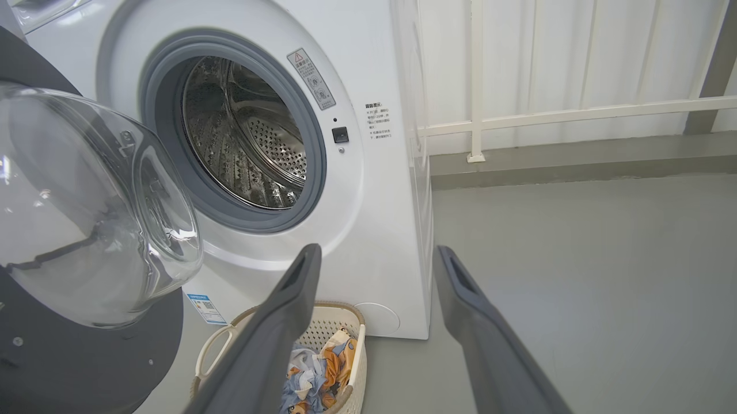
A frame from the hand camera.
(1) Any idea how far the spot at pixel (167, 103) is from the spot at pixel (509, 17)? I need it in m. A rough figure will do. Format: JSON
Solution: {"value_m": 1.05}
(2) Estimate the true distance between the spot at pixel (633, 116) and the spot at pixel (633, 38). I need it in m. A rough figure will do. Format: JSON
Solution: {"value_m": 0.31}
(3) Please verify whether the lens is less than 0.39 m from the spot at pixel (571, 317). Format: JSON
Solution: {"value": false}
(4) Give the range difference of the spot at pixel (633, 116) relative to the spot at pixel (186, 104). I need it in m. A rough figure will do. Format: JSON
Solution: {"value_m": 0.53}
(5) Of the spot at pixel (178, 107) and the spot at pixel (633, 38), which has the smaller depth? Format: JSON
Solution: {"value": "spot at pixel (178, 107)"}
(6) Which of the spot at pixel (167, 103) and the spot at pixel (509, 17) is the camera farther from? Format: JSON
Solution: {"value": "spot at pixel (509, 17)"}
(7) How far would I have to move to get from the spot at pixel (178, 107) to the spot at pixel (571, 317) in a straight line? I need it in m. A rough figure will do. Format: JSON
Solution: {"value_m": 0.85}
